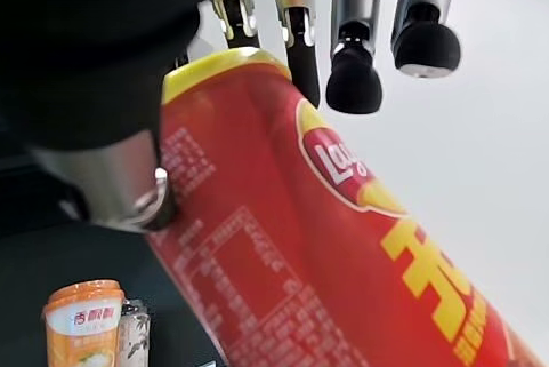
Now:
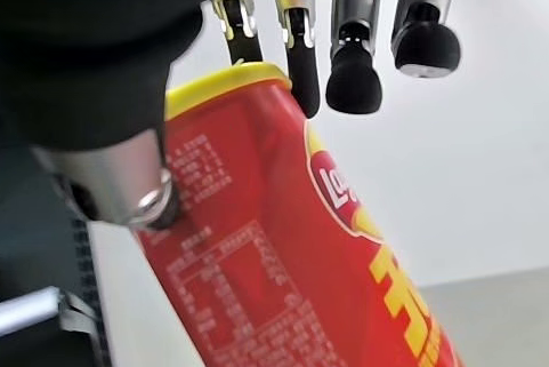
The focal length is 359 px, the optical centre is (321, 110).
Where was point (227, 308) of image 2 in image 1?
moved
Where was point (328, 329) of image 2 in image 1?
moved
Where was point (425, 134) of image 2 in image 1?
out of view
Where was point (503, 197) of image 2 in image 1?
out of view
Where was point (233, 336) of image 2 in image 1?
moved
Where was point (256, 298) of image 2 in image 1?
moved
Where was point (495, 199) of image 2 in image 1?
out of view
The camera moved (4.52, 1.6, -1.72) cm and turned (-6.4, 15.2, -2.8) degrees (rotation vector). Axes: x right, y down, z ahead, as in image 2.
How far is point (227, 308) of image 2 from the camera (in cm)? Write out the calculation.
Match in image 1: it moved, so can't triangulate
Depth ≈ 9.6 cm
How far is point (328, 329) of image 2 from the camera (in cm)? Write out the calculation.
Match in image 1: it moved, so can't triangulate
Depth ≈ 9.6 cm
